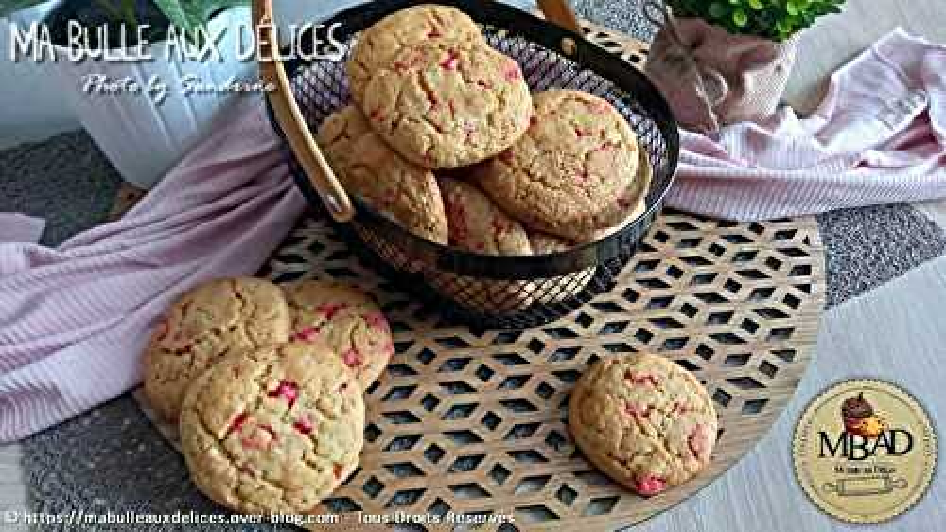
the cookie @ (x=273, y=428) distance from the rattan trivet @ (x=523, y=379) (mm): 140
distance camera to the stack of cookie @ (x=267, y=387) (mm): 719
Euclidean distance the surface at (x=479, y=239) to the stack of cookie @ (x=267, y=387) (mm): 124
distance from camera to the rattan trivet @ (x=523, y=379) (mm): 781
